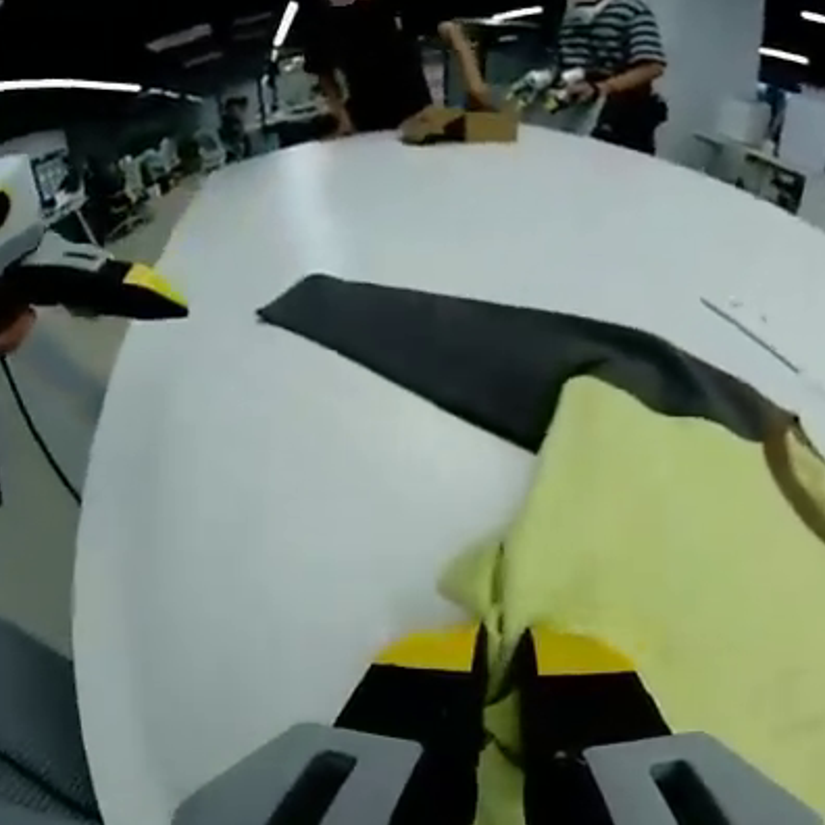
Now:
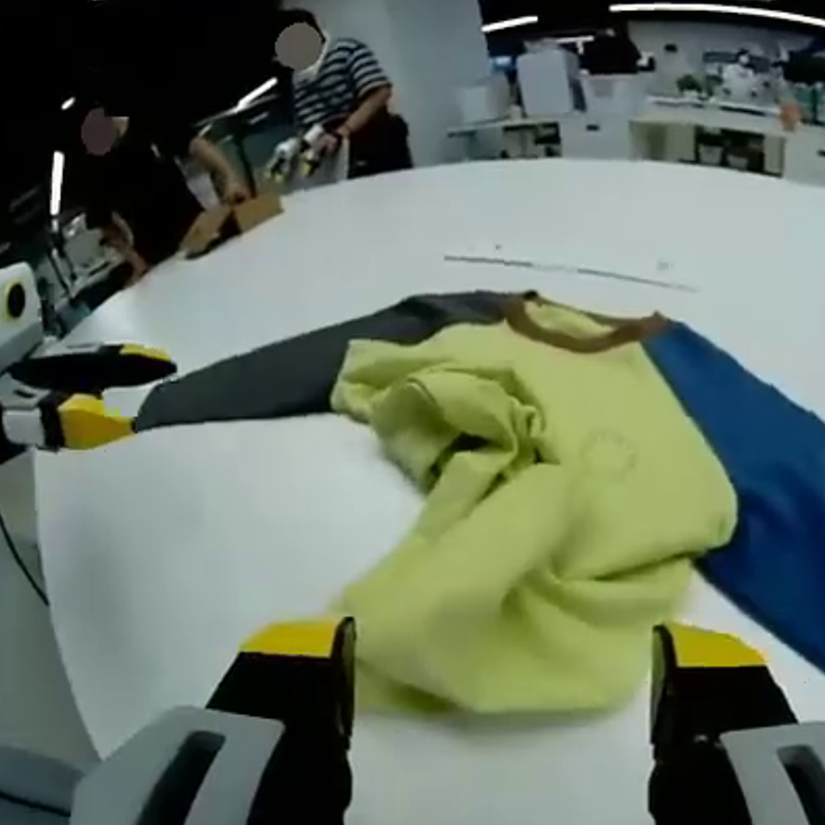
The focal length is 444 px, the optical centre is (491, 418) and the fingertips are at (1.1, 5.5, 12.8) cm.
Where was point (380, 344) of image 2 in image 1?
[620, 397]
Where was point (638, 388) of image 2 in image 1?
out of view
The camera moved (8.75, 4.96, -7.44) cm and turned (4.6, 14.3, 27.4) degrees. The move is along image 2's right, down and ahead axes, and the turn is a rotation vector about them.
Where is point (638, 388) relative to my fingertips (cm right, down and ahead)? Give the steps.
In image 1: out of view, so can't triangulate
Depth ≈ 26.5 cm
Right of the camera ≈ 9.1 cm
Down from the camera ≈ -1.9 cm
From the fingertips = (right, down, depth) - fingertips = (9.1, -1.9, 26.5) - (1.1, 5.5, 12.8) = (8.0, -7.4, 13.7) cm
Between the fingers? no
